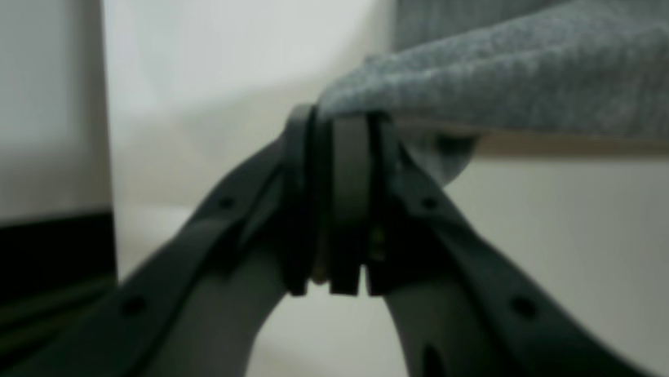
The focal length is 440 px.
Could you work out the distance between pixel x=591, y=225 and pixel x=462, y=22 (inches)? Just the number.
4.6
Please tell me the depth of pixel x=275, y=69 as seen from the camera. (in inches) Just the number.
11.1
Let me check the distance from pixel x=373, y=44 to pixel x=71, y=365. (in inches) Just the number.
9.1
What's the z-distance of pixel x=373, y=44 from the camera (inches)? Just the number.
10.0
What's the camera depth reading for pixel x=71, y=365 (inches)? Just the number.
2.1
